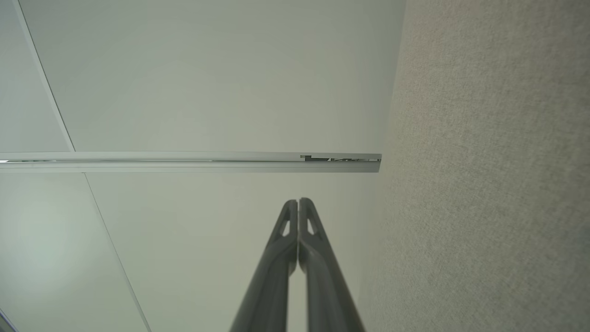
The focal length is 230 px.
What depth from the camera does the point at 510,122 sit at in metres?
0.141

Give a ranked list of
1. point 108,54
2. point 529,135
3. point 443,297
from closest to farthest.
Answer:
point 529,135
point 443,297
point 108,54

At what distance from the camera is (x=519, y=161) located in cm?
13.4

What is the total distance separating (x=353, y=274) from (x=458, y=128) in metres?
0.820

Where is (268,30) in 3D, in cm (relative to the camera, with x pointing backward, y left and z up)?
(-59.2, 7.1, 40.8)

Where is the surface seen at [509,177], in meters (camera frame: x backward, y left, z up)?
(-0.140, -0.136, 0.005)

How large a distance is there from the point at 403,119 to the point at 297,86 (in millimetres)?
411

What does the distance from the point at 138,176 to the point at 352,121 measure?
741 millimetres

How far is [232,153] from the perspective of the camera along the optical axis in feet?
2.403

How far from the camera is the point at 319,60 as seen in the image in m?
0.615

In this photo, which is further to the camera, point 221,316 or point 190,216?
point 221,316

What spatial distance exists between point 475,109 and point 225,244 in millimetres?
854

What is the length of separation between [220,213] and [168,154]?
26.4 centimetres

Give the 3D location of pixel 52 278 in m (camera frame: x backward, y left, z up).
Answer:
(-0.920, 1.042, -0.402)

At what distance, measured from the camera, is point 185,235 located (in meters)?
0.859

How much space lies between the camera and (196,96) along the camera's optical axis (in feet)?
2.188

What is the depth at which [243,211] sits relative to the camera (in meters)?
0.812

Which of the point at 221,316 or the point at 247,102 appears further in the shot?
the point at 221,316

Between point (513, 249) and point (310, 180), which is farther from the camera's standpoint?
point (310, 180)

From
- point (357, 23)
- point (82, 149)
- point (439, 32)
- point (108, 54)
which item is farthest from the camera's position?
point (82, 149)

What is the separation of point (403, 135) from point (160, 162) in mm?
735

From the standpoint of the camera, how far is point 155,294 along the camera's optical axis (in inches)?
38.47

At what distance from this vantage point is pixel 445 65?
21.5cm
